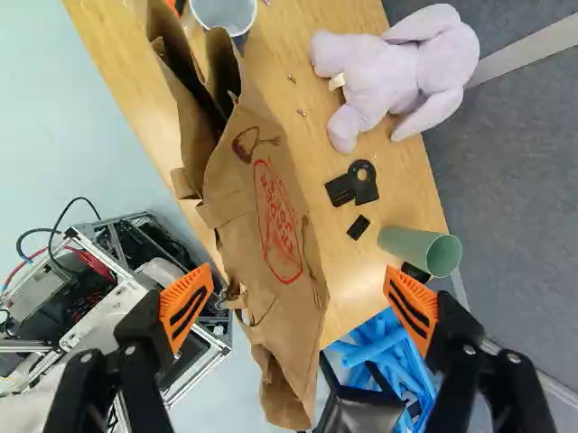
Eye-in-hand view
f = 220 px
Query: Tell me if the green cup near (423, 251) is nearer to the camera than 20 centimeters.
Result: No
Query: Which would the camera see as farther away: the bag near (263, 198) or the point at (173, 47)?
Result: The bag near (263, 198)
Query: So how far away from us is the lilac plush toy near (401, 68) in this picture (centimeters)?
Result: 38.0 centimeters
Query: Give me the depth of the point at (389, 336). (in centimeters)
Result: 123.5 centimeters
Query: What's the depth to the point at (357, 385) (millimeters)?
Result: 1414 millimeters
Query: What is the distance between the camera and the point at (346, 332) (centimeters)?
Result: 58.1 centimeters
